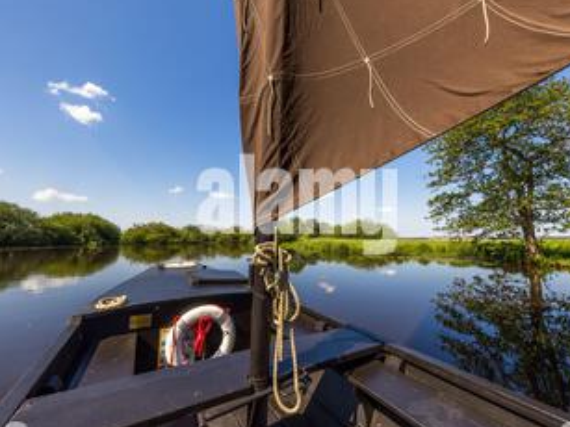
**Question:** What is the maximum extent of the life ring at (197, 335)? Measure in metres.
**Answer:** 0.67

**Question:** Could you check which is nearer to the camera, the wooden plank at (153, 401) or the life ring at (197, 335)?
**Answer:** wooden plank

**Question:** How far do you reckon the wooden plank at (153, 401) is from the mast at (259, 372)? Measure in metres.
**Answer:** 0.45

